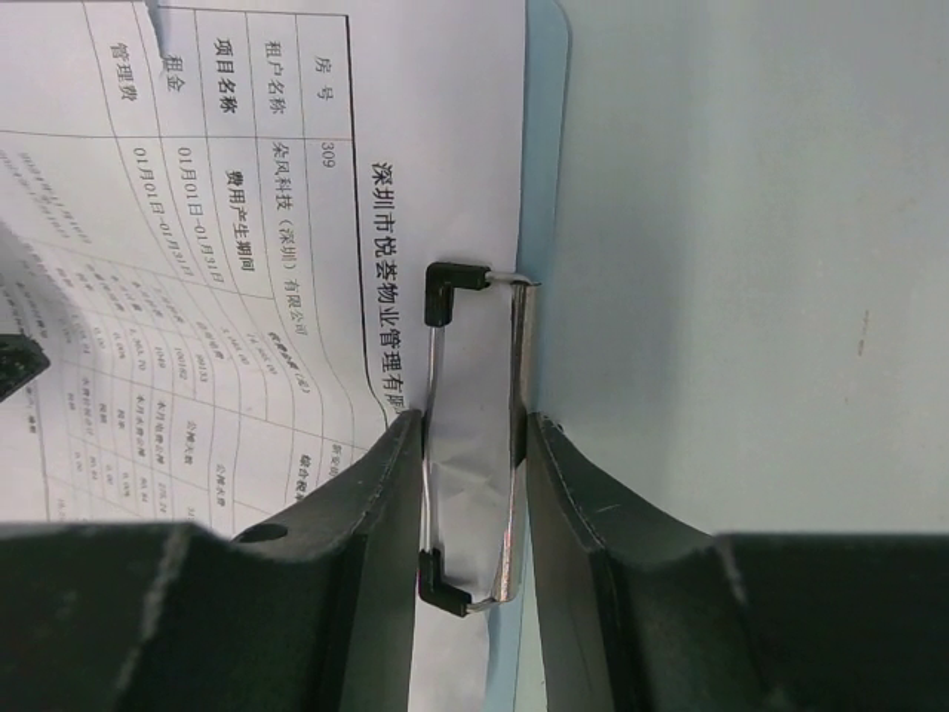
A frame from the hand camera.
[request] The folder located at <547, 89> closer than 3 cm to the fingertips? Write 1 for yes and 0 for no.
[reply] 0
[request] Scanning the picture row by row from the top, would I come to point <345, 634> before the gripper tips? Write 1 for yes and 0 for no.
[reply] 0
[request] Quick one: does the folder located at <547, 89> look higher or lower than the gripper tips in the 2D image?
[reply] higher
